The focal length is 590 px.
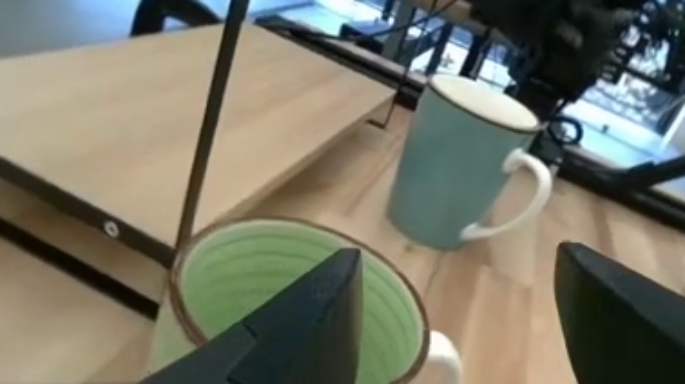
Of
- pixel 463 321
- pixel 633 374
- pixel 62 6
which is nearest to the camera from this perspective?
pixel 633 374

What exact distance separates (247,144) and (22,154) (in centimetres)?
13.9

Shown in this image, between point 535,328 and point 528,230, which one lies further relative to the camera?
point 528,230

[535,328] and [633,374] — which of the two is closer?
[633,374]

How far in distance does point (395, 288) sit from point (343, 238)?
0.029m

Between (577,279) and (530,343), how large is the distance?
0.333 meters

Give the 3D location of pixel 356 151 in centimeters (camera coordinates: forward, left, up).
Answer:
(58.0, -1.5, 4.0)

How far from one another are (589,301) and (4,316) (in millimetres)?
277

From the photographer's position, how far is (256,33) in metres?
0.648

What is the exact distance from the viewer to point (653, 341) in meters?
0.069

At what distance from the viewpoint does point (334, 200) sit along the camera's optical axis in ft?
1.582

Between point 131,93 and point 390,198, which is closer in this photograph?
point 131,93

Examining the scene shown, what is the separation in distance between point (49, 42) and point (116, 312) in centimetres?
253.1

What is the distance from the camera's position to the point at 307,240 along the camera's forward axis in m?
0.231

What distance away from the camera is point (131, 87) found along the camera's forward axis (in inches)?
16.80

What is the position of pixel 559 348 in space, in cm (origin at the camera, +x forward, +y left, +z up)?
(40.4, -15.3, -11.1)

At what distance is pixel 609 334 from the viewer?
8.1 cm

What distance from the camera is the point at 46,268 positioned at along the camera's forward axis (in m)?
0.318

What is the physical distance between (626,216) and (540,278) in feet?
0.898

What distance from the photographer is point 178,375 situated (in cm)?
6.4

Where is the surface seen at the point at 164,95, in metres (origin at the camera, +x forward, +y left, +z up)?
(0.437, 0.128, 0.070)

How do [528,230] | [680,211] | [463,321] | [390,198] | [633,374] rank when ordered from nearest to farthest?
[633,374], [463,321], [390,198], [528,230], [680,211]

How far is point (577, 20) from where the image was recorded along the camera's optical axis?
0.561 meters
